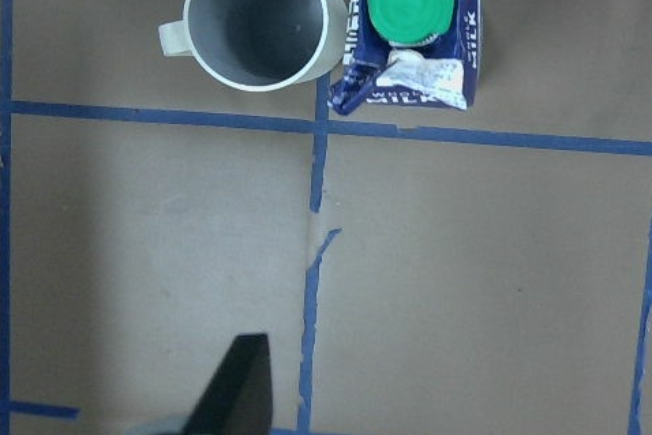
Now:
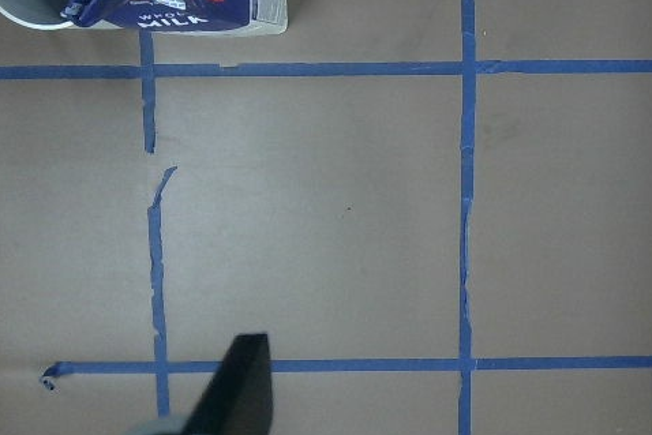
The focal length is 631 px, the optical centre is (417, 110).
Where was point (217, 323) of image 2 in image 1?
[366, 398]
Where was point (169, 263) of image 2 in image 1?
[323, 329]
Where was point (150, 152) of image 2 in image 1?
[315, 211]
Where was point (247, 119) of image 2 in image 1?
[420, 185]
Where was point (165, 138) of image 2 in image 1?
[332, 198]
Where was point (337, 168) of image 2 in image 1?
[511, 245]
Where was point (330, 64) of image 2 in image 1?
[515, 134]
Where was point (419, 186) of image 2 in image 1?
[599, 273]
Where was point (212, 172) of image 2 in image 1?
[377, 238]
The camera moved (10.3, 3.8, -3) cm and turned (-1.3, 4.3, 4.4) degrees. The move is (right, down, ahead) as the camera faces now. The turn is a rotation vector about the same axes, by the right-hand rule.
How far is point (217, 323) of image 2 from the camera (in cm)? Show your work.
Same point in image 1: (366, 398)
Lens distortion: small
Corrected for the turn = (366, 398) rotated by (1.3, -4.3, -4.4) degrees = (341, 388)
Shift in x = 341 - 217 = 124 px
Pixels from centre = 341 - 417 = -76 px
Depth = (focal length × move right - pixels from centre × move ahead) / shift = (631 × 10.3 - (-76) × (-3)) / 124 = (6499.3 - 228) / 124 = 6271.3 / 124 = 50.6 cm
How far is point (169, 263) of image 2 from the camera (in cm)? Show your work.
Same point in image 1: (323, 329)
Lens distortion: small
Corrected for the turn = (323, 329) rotated by (1.3, -4.3, -4.4) degrees = (292, 324)
Shift in x = 292 - 169 = 123 px
Pixels from centre = 292 - 417 = -125 px
Depth = (focal length × move right - pixels from centre × move ahead) / shift = (631 × 10.3 - (-125) × (-3)) / 123 = (6499.3 - 375) / 123 = 6124.3 / 123 = 49.8 cm
